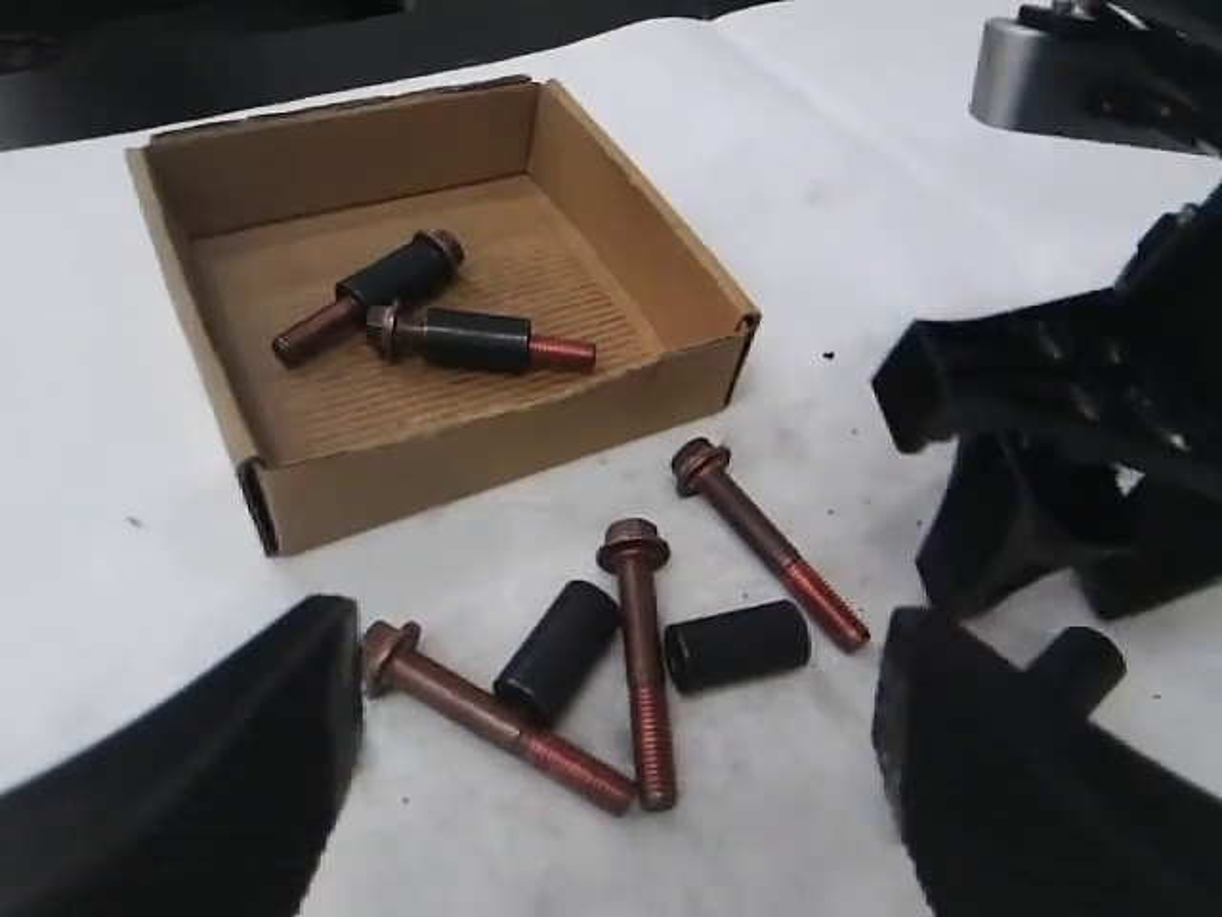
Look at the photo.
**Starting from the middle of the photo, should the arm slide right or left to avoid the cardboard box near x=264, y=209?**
Right.

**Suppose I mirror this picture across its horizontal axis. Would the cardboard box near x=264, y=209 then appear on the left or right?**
Left.

